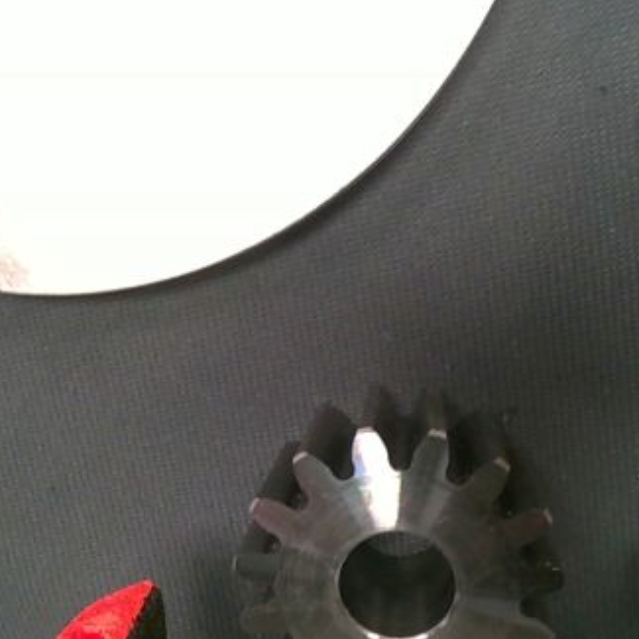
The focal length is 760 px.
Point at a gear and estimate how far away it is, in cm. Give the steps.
Position in the image: (394, 559)
Edges: (241, 575), (546, 544)
Apparent size = sqrt((546 - 241)**2 + (575 - 544)**2) = 307 px
Physical size ~ 3.9 cm
Depth = focal length * physical size / apparent size = 760 * 3.9 / 307 = 9.7 cm
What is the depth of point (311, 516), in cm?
9.4
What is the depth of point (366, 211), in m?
0.113
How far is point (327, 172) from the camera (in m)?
0.108
